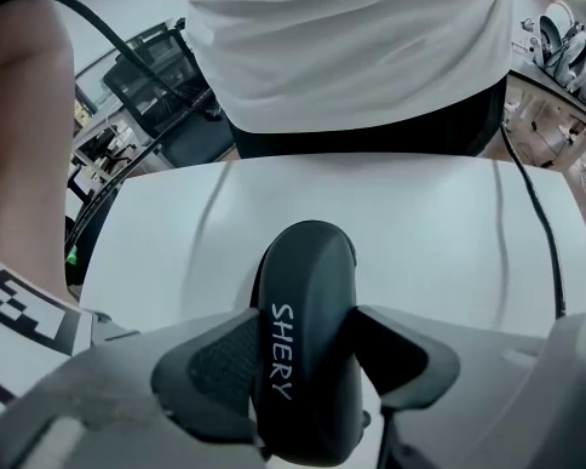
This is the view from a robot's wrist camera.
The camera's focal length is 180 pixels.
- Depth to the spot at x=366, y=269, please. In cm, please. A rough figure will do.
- Maybe 16 cm.
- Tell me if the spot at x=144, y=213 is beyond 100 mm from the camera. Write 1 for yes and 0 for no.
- 1
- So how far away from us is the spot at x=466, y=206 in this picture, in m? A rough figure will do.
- Close to 0.15 m.
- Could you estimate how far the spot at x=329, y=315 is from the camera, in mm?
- The spot at x=329, y=315 sits about 109 mm away.
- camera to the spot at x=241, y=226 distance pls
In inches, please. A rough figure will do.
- I'd say 8 in.
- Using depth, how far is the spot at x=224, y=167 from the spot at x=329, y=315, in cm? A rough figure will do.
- It's about 23 cm.
